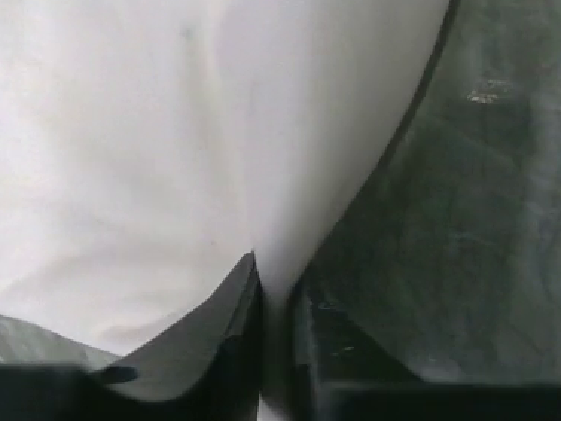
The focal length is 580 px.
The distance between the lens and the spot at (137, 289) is one hundred eighty-one millimetres.
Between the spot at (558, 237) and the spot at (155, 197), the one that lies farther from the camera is the spot at (155, 197).
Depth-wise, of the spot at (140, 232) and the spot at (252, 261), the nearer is the spot at (252, 261).
